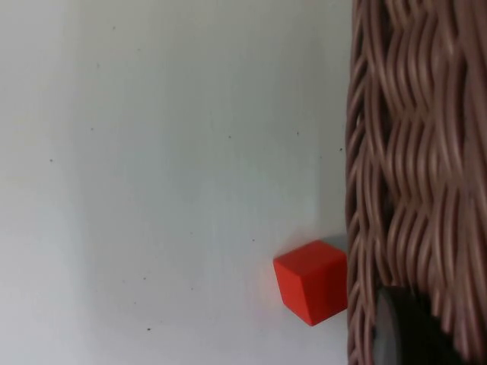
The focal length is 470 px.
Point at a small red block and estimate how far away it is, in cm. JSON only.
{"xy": [311, 280], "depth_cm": 22.8}
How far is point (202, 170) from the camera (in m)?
0.226
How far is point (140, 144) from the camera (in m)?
0.213
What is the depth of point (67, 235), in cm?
20.6
